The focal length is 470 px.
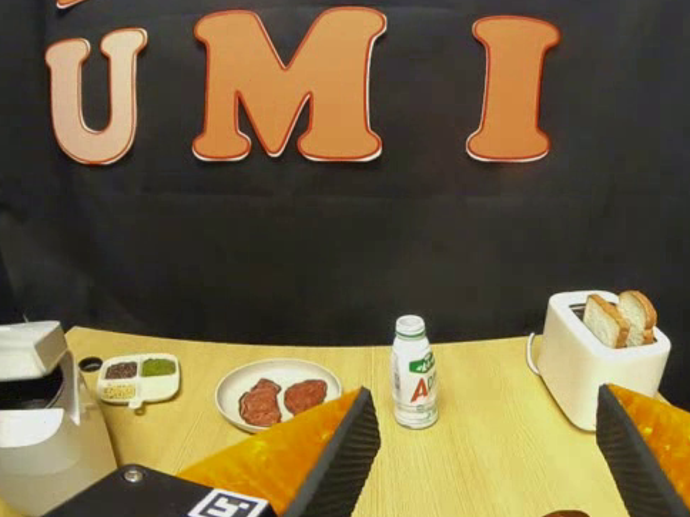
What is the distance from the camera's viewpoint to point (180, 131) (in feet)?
2.747

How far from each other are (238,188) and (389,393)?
502 mm

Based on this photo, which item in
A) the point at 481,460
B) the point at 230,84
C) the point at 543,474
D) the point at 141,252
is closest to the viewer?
the point at 543,474

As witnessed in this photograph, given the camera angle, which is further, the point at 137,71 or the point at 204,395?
the point at 137,71

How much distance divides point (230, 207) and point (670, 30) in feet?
3.214

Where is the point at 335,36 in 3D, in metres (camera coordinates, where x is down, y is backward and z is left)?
(-0.440, -0.727, 0.039)

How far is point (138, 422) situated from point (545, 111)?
36.80 inches

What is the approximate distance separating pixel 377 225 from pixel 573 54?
1.725 feet

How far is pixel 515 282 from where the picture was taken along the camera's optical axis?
2.845 feet

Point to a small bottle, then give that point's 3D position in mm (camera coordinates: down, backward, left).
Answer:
[415,372], at (162, -550, -80)

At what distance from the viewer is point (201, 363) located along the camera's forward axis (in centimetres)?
82.3

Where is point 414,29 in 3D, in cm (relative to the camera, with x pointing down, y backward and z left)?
(-45.6, -70.6, -10.1)

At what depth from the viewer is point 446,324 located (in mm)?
919

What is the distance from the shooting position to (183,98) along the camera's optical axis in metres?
0.811

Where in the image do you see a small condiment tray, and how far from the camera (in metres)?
(138, 376), 0.747 metres

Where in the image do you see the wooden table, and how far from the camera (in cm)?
(493, 484), 45.4 cm

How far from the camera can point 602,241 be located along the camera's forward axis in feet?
2.659

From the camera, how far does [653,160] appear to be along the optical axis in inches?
28.75

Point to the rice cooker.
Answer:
[13, 435]

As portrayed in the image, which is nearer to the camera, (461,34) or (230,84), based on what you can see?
(461,34)

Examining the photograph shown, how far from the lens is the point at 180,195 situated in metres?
0.889
